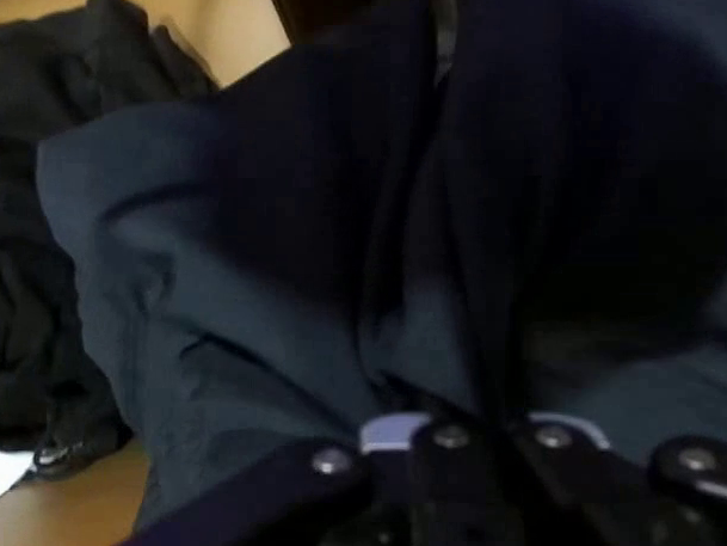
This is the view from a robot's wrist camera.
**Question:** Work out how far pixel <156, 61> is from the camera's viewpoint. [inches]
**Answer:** 33.7

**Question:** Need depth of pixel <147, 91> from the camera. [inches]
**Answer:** 32.7

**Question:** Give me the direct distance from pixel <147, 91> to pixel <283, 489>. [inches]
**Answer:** 30.3

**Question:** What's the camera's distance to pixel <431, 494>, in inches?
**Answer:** 4.3

